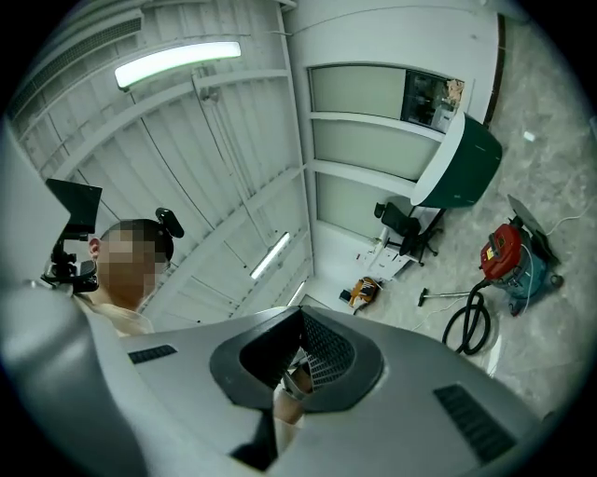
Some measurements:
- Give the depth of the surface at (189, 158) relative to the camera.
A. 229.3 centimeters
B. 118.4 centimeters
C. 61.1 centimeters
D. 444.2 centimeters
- B
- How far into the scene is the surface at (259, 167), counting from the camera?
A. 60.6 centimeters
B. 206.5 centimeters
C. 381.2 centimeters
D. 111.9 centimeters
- B
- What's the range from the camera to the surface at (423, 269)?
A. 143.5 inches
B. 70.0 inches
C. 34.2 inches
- B
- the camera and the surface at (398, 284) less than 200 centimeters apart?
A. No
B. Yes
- A
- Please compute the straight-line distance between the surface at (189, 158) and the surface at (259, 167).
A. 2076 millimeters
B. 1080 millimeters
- B
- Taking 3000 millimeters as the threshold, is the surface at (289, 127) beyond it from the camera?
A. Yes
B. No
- B
